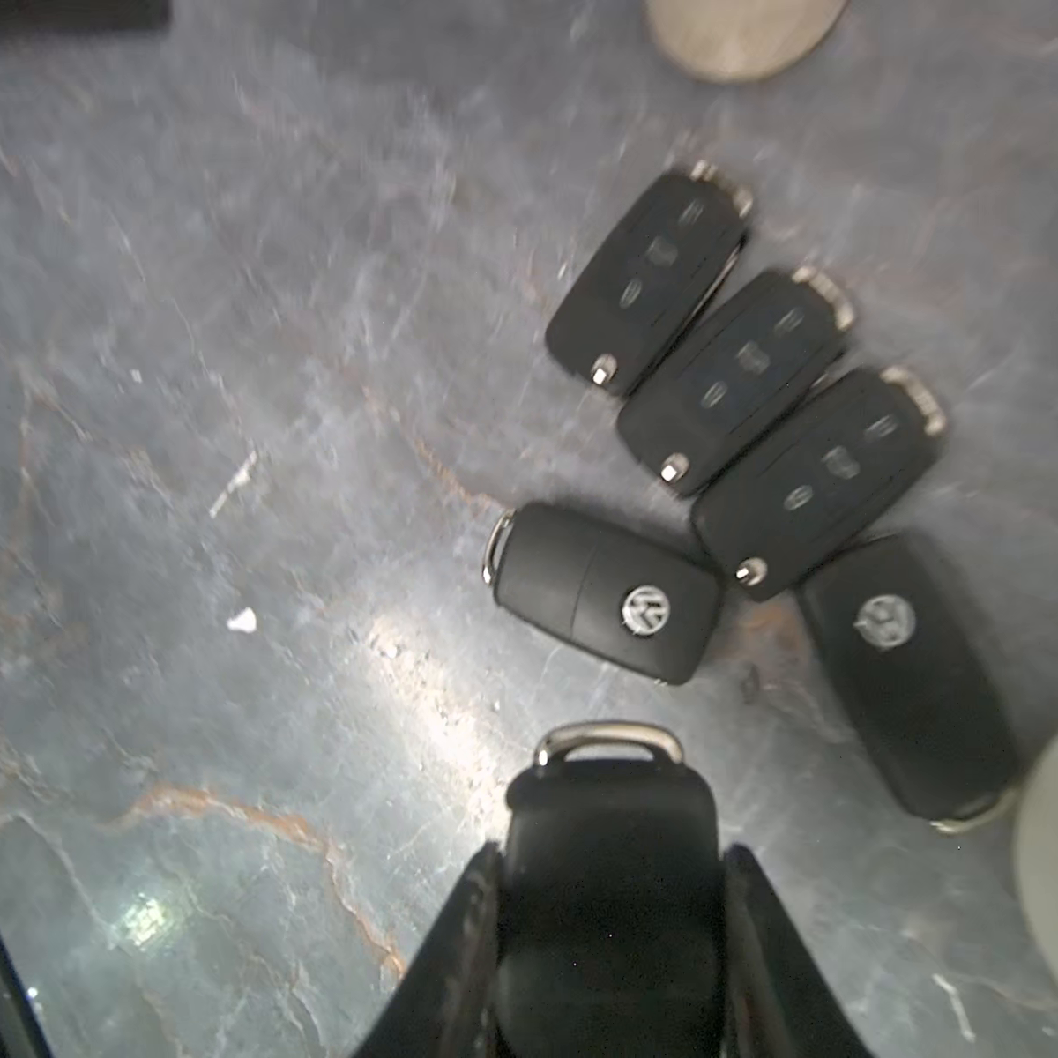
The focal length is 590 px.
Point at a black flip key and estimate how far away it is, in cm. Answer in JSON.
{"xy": [752, 358], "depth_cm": 15.9}
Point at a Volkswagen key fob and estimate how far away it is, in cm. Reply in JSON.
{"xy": [646, 284], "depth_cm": 16.6}
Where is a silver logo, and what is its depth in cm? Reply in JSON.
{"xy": [646, 607], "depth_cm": 15.8}
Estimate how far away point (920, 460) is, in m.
0.152
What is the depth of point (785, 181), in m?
0.179
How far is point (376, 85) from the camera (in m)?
0.210
